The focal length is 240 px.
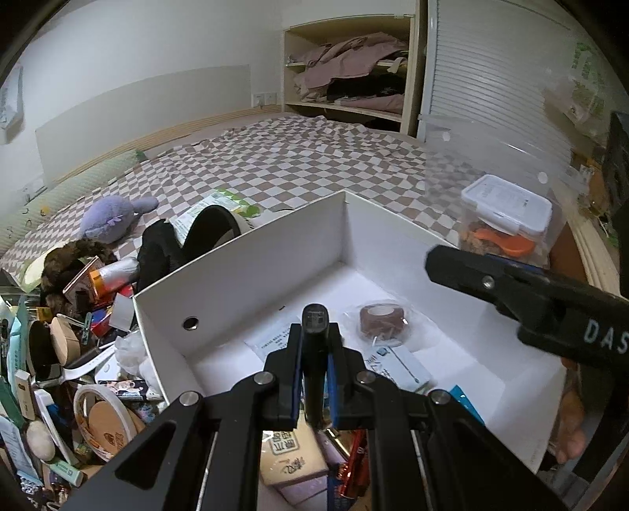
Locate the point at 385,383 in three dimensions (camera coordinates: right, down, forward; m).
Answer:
(0.025, 0.038, 0.073)

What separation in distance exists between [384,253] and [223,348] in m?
0.221

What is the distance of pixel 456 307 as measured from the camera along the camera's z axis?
229mm

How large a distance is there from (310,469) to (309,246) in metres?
0.236

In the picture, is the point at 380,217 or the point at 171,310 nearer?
the point at 171,310

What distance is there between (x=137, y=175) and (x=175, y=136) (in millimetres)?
395

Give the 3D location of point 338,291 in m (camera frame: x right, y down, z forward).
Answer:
(0.034, 0.028, 0.317)

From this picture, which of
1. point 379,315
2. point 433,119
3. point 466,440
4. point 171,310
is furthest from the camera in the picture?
point 433,119

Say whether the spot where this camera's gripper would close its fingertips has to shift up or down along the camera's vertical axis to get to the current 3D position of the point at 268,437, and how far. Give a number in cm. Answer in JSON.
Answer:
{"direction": "down", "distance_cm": 10.2}

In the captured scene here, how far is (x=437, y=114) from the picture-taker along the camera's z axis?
729 mm

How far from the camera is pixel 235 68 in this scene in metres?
0.897

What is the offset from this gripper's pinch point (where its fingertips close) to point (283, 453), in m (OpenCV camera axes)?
(-0.023, 0.111, 0.020)

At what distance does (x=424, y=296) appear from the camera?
262 millimetres

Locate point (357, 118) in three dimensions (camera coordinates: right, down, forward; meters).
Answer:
(0.227, -0.762, 1.033)

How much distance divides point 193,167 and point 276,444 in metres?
0.789

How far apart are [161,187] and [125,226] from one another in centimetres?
23.4

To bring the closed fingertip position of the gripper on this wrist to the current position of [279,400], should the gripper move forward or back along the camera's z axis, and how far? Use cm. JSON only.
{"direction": "back", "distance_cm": 6.0}

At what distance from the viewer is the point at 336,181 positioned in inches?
22.53

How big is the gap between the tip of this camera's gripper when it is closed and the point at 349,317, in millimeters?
165

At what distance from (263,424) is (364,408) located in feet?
0.107

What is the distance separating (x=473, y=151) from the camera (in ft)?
1.075

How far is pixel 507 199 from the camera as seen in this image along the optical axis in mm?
252

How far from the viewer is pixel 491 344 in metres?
0.204

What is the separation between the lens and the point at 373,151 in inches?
29.20

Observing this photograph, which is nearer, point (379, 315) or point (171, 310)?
point (171, 310)

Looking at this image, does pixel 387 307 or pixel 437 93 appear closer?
pixel 387 307

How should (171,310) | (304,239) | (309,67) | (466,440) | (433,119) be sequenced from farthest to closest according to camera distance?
(309,67) > (433,119) > (304,239) > (171,310) > (466,440)
